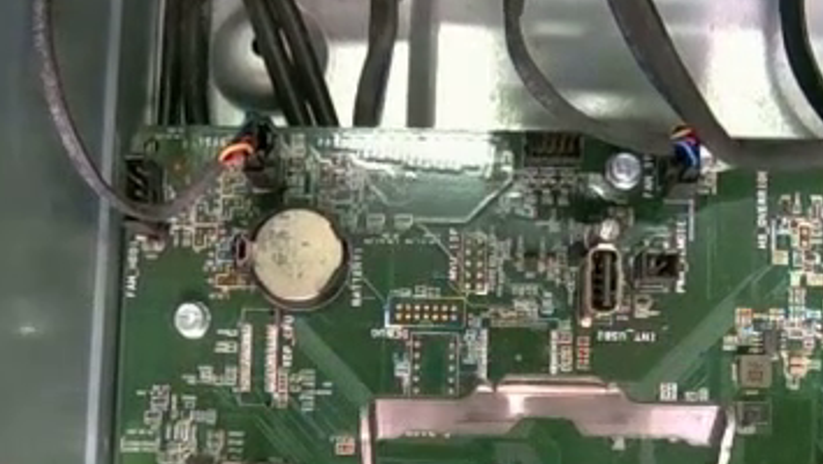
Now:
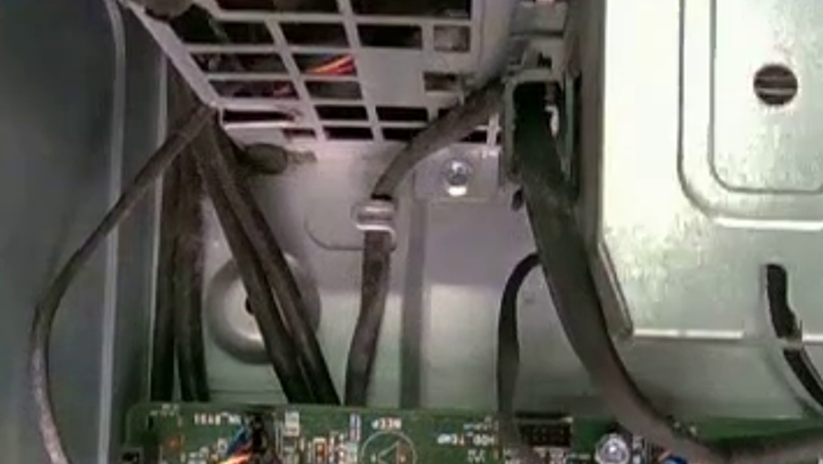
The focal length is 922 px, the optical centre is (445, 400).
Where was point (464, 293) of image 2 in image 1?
[472, 32]
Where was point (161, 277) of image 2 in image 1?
[167, 21]
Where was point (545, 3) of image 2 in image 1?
out of view
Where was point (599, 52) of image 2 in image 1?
out of view
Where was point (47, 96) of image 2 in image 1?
out of view
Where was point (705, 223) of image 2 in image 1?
out of view
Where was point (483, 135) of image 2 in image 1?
out of view
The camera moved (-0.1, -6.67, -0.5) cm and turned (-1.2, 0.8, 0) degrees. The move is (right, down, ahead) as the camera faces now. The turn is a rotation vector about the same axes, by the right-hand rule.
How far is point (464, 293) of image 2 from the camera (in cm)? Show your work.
Same point in image 1: (472, 32)
Lens distortion: small
Corrected for the turn = (472, 32) rotated by (1.2, -0.8, 0) degrees = (459, 10)
Parallax in y = 10 - 293 = -283 px
Pixels from centre = 10 - 400 = -390 px
Depth = (focal length * move down - pixels from centre * move ahead) / parallax = (922 * (-6.67) - (-390) * (-0.5)) / (-283) = (-6149.74 - 195) / (-283) = -6344.74 / (-283) = 22.4 cm
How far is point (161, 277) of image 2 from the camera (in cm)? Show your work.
Same point in image 1: (167, 21)
Lens distortion: small
Corrected for the turn = (167, 21) rotated by (1.2, -0.8, 0) degrees = (150, -3)
Parallax in y = -3 - 277 = -280 px
Pixels from centre = -3 - 400 = -403 px
Depth = (focal length * move down - pixels from centre * move ahead) / parallax = (922 * (-6.67) - (-403) * (-0.5)) / (-280) = (-6149.74 - 201.5) / (-280) = -6351.24 / (-280) = 22.7 cm
